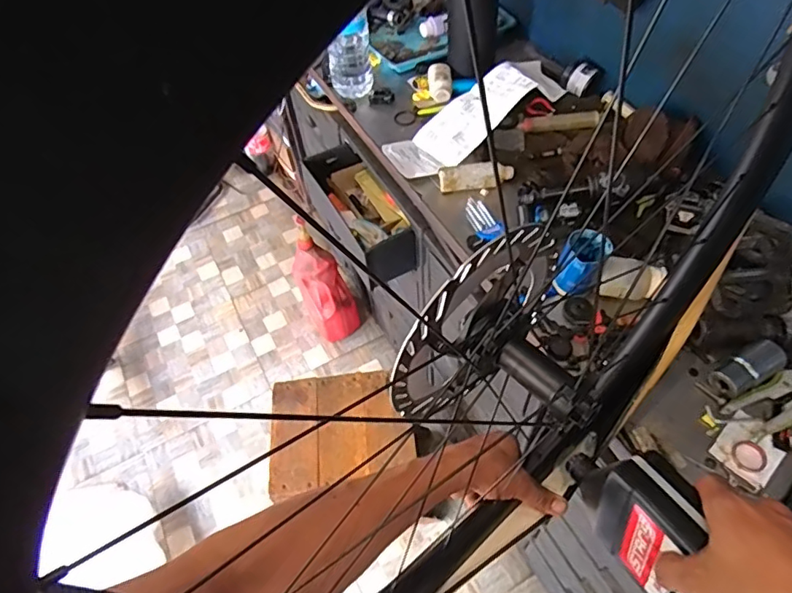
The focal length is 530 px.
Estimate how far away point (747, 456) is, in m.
0.588
